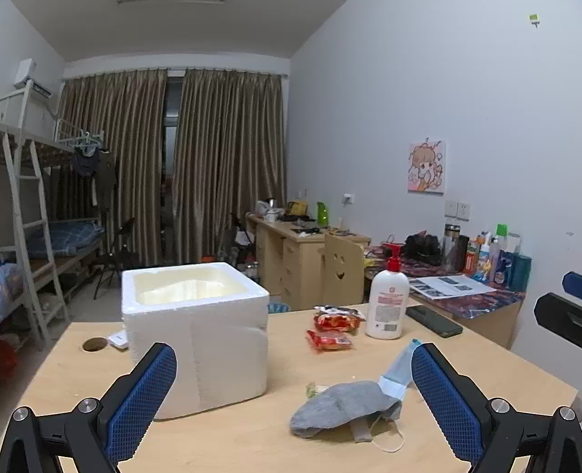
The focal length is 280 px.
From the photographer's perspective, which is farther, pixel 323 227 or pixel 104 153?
pixel 104 153

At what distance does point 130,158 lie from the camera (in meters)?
3.075

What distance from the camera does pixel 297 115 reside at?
10.866ft

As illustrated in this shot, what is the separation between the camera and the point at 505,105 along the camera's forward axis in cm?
89.9

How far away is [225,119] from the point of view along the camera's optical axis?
340.8 cm

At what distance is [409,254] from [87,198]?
3655 mm

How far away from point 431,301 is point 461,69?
124.0cm

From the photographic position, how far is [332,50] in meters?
2.414

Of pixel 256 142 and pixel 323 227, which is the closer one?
pixel 323 227

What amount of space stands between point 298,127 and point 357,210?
1697 mm

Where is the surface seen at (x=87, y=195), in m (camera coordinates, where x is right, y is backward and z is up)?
(-2.624, -2.924, 0.593)

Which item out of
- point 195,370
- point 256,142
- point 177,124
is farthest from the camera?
point 256,142

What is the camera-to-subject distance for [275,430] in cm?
28.5

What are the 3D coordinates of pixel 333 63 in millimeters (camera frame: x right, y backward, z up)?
(412, -2426, 1753)

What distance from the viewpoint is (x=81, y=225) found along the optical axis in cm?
270.4

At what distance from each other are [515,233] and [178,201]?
340.8 cm

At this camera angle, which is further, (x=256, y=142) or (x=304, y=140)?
(x=256, y=142)

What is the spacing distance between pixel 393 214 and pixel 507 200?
2.711 ft

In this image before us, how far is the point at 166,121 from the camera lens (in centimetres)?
328.5

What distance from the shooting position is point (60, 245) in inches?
85.45

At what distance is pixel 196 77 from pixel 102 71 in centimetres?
139.6

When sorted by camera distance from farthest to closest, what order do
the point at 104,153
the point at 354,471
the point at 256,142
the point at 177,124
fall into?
the point at 256,142, the point at 177,124, the point at 104,153, the point at 354,471

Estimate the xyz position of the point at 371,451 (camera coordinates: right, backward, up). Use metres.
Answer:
(0.095, -0.247, -0.247)
